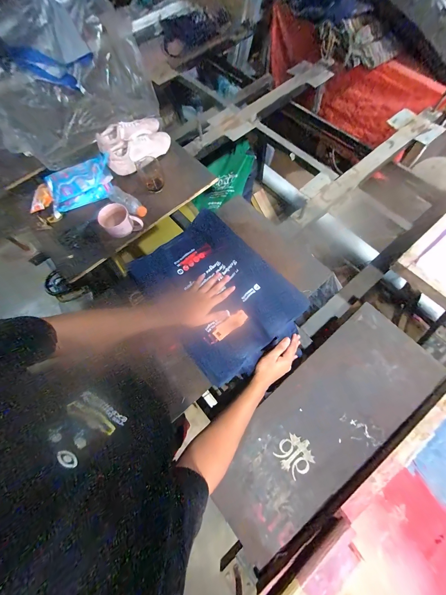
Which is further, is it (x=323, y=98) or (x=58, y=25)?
(x=323, y=98)

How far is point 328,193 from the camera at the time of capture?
813mm

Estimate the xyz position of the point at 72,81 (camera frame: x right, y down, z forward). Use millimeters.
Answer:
(-613, -881, 955)

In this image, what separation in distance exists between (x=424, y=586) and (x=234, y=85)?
8.990 feet

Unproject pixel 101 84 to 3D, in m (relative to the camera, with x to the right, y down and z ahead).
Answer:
(-0.540, -0.942, 1.038)

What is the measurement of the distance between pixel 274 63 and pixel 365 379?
2.341 meters

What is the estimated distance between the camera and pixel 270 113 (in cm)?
104.5

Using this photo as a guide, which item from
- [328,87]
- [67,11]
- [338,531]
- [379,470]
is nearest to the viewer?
[338,531]

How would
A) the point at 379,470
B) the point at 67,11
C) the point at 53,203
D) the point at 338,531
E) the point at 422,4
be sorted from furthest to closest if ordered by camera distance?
1. the point at 422,4
2. the point at 67,11
3. the point at 53,203
4. the point at 379,470
5. the point at 338,531

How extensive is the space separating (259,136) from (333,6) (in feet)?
2.622

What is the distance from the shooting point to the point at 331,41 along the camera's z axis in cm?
146.7

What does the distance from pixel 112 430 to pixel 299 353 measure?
0.482 meters

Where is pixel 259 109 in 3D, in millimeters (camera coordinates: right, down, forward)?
(162, -825, 1026)

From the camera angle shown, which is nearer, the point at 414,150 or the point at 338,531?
the point at 338,531

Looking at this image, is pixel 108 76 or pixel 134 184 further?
pixel 108 76

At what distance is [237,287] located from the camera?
64.3cm

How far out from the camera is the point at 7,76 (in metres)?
0.907

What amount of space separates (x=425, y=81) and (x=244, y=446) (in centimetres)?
211.9

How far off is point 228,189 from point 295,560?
4.986ft

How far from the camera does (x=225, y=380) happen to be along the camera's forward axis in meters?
0.537

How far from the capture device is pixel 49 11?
0.928 meters

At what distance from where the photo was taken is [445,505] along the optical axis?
482 millimetres

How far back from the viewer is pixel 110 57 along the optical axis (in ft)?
3.494
